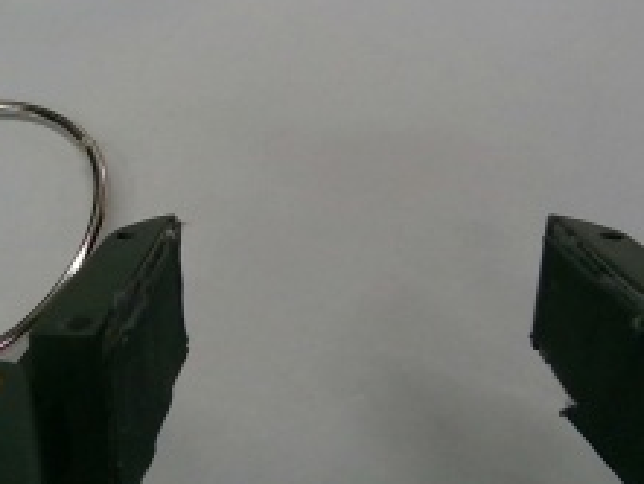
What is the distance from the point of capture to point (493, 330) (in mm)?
144

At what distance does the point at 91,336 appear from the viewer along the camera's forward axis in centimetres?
6.7

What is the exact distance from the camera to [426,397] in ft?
0.449

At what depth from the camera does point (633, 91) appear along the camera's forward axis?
0.577 feet

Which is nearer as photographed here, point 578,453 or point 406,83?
point 578,453

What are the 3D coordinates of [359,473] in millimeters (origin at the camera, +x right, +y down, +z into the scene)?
(8, 47, 130)

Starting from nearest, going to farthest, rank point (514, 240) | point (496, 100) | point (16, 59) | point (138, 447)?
point (138, 447), point (514, 240), point (496, 100), point (16, 59)

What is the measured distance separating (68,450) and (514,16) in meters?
0.178

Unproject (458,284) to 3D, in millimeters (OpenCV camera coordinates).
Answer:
(32, 10, 150)

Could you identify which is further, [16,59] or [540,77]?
[16,59]

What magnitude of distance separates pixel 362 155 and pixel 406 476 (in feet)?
0.270

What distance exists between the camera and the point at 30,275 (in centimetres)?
15.9

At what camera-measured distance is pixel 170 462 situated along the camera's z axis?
0.438ft

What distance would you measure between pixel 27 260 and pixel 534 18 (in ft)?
0.532

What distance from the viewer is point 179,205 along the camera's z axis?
0.550 feet

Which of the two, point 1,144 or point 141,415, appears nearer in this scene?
point 141,415

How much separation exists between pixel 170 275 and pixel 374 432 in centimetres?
6.4

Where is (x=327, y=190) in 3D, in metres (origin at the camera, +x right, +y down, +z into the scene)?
(0.001, -0.013, 0.166)

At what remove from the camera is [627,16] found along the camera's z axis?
191 millimetres

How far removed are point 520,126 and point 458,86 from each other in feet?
0.072

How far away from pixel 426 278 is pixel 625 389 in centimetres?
7.6

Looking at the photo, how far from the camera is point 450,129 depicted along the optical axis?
0.571ft

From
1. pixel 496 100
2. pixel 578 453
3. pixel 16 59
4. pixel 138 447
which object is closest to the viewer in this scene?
pixel 138 447
